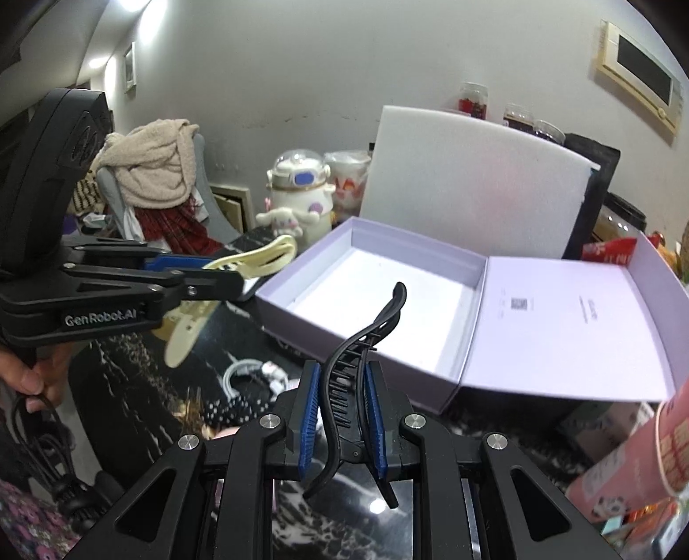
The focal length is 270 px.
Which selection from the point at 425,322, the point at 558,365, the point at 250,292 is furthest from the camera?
the point at 250,292

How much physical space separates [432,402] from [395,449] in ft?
0.62

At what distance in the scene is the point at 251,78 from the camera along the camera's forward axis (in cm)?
69.6

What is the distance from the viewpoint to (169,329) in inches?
5.57

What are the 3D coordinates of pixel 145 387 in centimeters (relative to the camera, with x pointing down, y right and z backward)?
(12.0, -23.1, -23.4)

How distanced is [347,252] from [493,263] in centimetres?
22.7

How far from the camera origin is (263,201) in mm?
971

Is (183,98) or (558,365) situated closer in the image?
(558,365)

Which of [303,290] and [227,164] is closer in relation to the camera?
[303,290]

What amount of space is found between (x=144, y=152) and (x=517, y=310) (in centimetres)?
104.2

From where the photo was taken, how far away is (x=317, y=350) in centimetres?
27.5

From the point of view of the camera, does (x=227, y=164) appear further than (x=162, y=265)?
Yes

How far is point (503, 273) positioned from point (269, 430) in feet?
1.06

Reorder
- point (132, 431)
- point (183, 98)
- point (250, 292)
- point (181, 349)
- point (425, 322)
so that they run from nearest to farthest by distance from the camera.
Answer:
point (181, 349) < point (132, 431) < point (425, 322) < point (250, 292) < point (183, 98)

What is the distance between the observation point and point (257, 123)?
2.584ft

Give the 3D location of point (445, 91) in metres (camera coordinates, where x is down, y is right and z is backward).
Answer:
(-0.413, 0.217, -0.457)

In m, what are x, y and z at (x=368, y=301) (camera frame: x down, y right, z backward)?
(0.028, 0.032, -0.353)

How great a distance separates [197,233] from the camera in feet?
2.92

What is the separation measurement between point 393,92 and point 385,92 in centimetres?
2.3

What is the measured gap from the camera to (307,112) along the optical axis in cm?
67.5

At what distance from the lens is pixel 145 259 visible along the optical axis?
14.4cm

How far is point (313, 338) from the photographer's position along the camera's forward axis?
265 mm

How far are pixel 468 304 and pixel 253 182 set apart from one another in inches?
34.86
